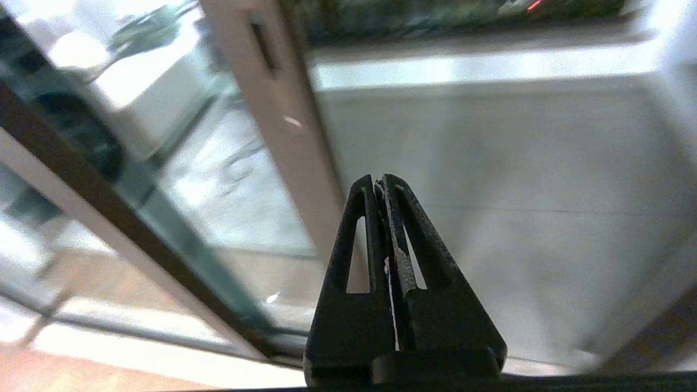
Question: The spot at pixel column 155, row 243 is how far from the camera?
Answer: 0.682 metres

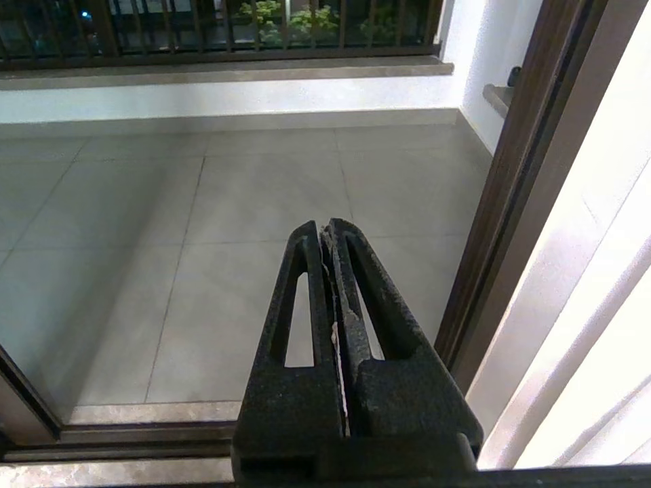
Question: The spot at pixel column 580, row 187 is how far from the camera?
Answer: 0.517 metres

